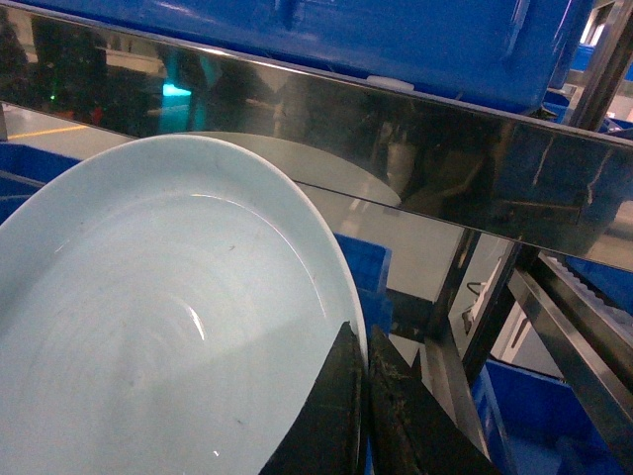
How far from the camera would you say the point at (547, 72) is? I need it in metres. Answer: The point at (547, 72) sits about 0.160 m away.
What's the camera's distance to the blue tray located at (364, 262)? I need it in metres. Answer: It's about 0.977 m away.
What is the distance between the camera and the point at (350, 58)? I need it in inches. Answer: The point at (350, 58) sits about 6.8 in away.
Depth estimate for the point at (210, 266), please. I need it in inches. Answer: Somewhere near 5.4 in.
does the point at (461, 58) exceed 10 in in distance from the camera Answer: No.
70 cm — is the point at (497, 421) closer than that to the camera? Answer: No.
